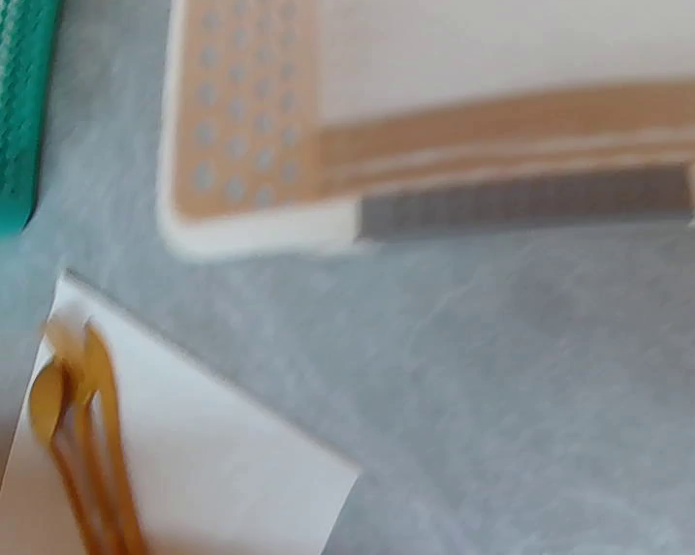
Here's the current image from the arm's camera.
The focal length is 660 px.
The range from the camera to the spot at pixel 289,318 is 26.0 cm.
The vector from the napkin near 226,485 to the spot at pixel 58,108 has a length of 25.0 cm.
The range from the camera to the napkin near 226,485 is 26.3 cm.
The spot at pixel 670,46 sits 20.4 cm from the camera.
Seen from the camera, the spot at pixel 58,108 lies at a depth of 35.9 cm.
The distance from the spot at pixel 162,473 to the spot at pixel 357,475 is 9.9 cm.
The distance between the lens and the spot at pixel 357,475 is 23.7 cm.
Along the camera's viewing axis, the spot at pixel 208,152 is 20.4 cm out.
